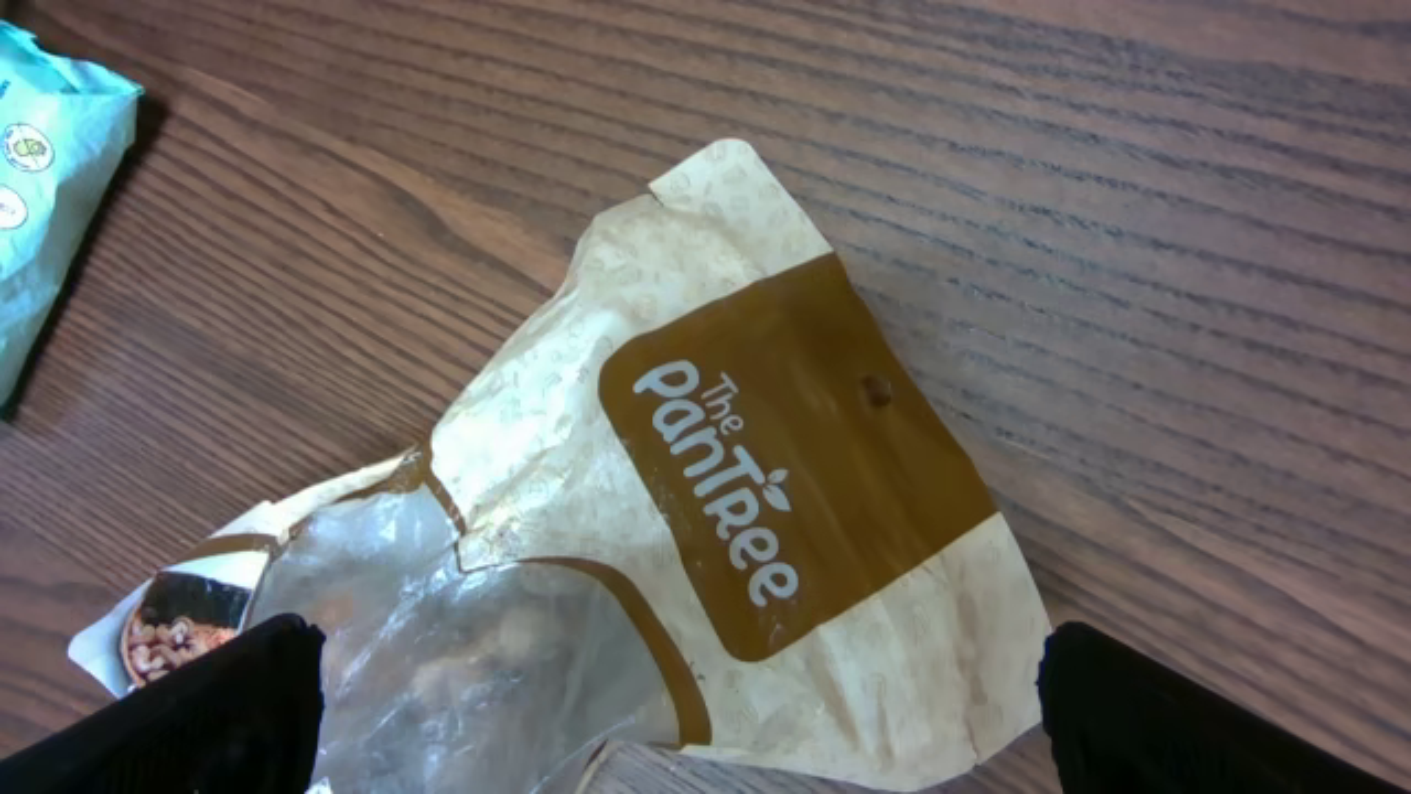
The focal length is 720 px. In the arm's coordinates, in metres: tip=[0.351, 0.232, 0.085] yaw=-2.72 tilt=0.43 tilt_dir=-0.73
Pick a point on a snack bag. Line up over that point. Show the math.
Snack bag: at (677, 554)
Spot straight below the gripper: (737, 571)
Gap right in the picture ≈ -0.012 m
Gap up in the picture ≈ 0.002 m
Picture right, in the arm's axes = (cos(yaw), sin(yaw)) = (cos(-2.72), sin(-2.72)) = (-0.912, -0.409)
Picture up, in the arm's axes = (-sin(yaw), cos(yaw)) = (0.409, -0.912)
Move = gap right · picture right + gap up · picture up = -0.012 · (-0.912, -0.409) + 0.002 · (0.409, -0.912) = (0.012, 0.003) m
New position = tip + move = (0.351, 0.232) + (0.012, 0.003) = (0.363, 0.235) m
Distance to move = √(0.012² + 0.003²) = 0.012 m
Lined up before the move (within 0.02 m)? 0.012 < 0.02, so yes
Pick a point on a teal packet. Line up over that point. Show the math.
Teal packet: at (67, 100)
Spot straight below the gripper: (737, 571)
Gap right in the picture ≈ -0.193 m
Gap up in the picture ≈ 0.111 m
Picture right, in the arm's axes = (cos(yaw), sin(yaw)) = (cos(-2.72), sin(-2.72)) = (-0.912, -0.409)
Picture up, in the arm's axes = (-sin(yaw), cos(yaw)) = (0.409, -0.912)
Move = gap right · picture right + gap up · picture up = -0.193 · (-0.912, -0.409) + 0.111 · (0.409, -0.912) = (0.221, -0.022) m
New position = tip + move = (0.351, 0.232) + (0.221, -0.022) = (0.572, 0.210) m
Distance to move = √(0.221² + (-0.022)²) = 0.222 m
Lined up before the move (within 0.02 m)? 0.222 ≥ 0.02, so no
